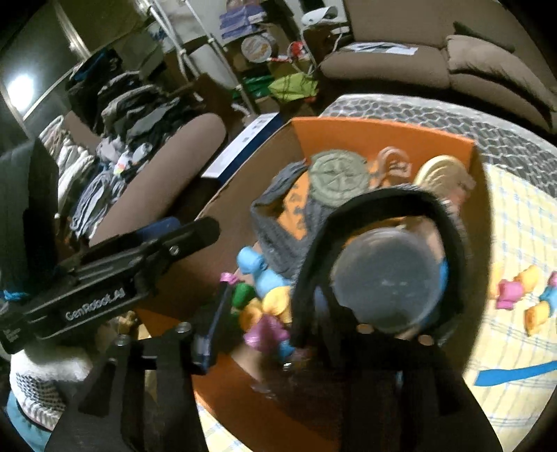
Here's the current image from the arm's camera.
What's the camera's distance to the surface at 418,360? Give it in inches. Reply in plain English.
The surface at 418,360 has a depth from the camera of 2.1in.
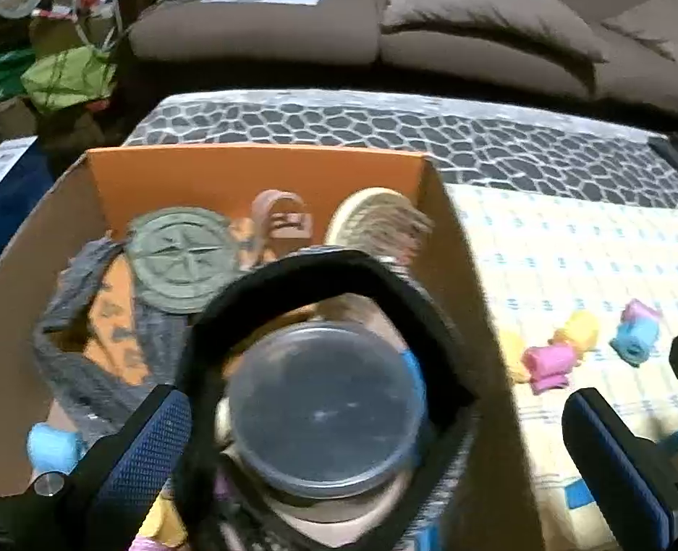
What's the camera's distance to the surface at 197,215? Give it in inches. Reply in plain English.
The surface at 197,215 has a depth from the camera of 10.8in.
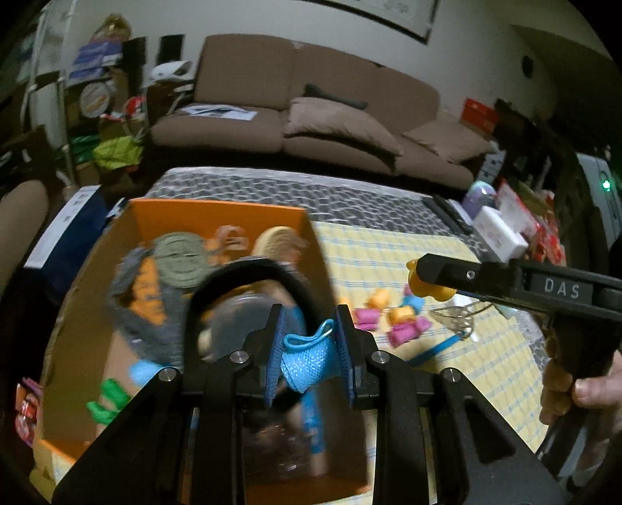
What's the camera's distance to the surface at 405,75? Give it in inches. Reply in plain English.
The surface at 405,75 has a depth from the camera of 51.1in.
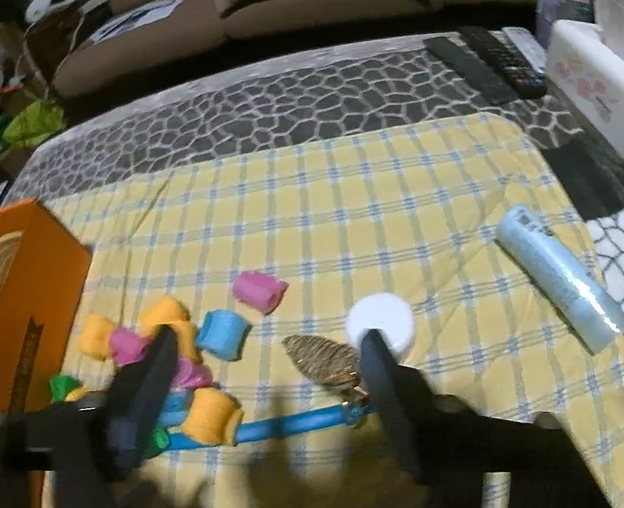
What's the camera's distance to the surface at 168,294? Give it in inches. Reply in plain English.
The surface at 168,294 has a depth from the camera of 10.8in.
